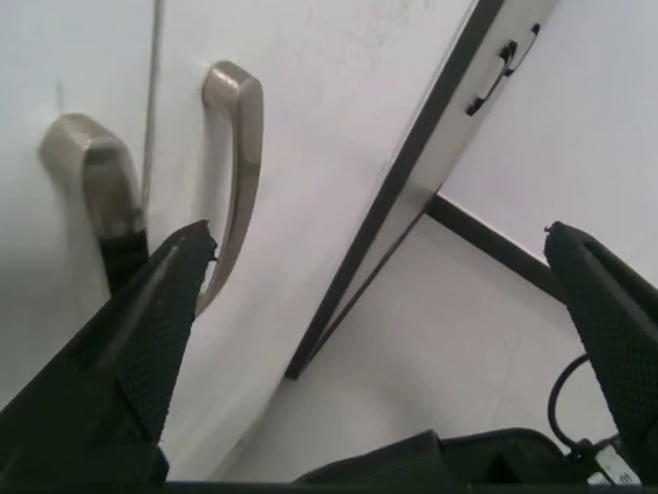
Prompt: i need the depth for pixel (x=506, y=343)
Measure in inches. Tell me briefly.
Response: Close to 41.6 in.

Prompt: Calculate the distance from pixel (x=506, y=343) to pixel (x=437, y=342). Measure in inches. Tell me briefly.
Response: 7.8 in

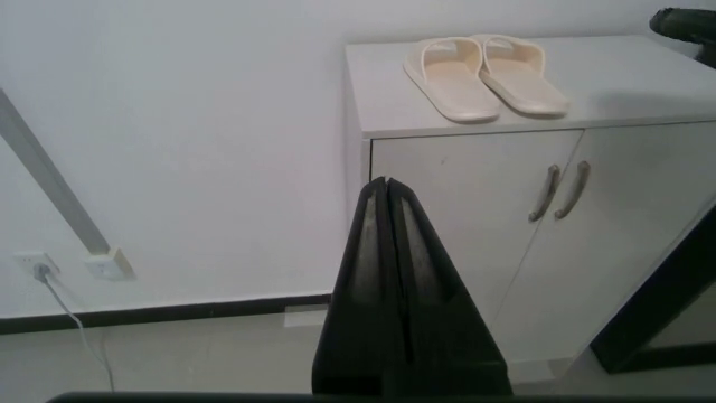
Prompt: i need the depth for pixel (x=481, y=54)
Measure in inches. Tell me briefly.
Response: Close to 17.3 in.

Prompt: Calculate the distance from pixel (x=308, y=26) to pixel (x=128, y=75). Measure in inches. Tell me briefly.
Response: 11.6 in

